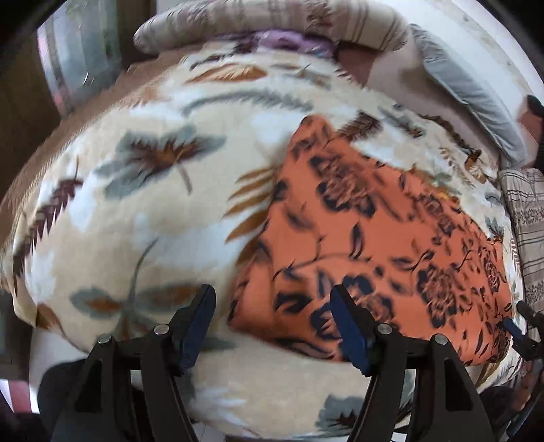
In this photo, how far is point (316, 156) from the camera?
20.7cm

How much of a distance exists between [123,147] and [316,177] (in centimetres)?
24.3

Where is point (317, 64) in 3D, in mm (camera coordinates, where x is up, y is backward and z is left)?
(453, -411, -122)

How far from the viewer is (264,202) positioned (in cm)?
20.2

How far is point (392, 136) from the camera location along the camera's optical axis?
0.335 meters

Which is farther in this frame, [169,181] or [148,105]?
[148,105]

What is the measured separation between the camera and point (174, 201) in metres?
0.183

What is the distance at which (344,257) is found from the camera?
0.163 metres

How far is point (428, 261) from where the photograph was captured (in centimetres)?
17.8

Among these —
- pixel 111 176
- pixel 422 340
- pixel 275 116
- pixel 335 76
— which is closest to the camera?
pixel 422 340

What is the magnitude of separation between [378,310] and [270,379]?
10.5 cm

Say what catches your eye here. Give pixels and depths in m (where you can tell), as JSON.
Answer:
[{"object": "grey pillow", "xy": [469, 99]}, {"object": "cream blanket", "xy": [142, 211], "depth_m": 0.173}, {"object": "purple cloth", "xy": [292, 42]}]

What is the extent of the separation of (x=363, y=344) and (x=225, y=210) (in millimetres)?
159

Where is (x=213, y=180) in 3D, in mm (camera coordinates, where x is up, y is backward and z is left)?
(54, -202, 59)

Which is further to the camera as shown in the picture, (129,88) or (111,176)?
(129,88)

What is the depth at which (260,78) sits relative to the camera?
0.334 m

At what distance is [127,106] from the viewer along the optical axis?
25.3 centimetres

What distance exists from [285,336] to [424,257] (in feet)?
0.551
